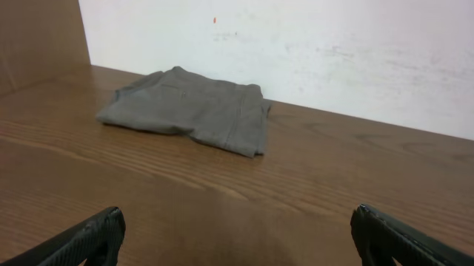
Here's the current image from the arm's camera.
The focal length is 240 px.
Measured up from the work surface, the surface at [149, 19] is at 14 cm.
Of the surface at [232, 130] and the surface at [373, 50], the surface at [232, 130] is lower.
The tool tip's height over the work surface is 17 cm.
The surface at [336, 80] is 8 cm above the work surface.
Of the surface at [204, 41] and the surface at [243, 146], the surface at [243, 146] is lower.
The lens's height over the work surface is 25 cm.
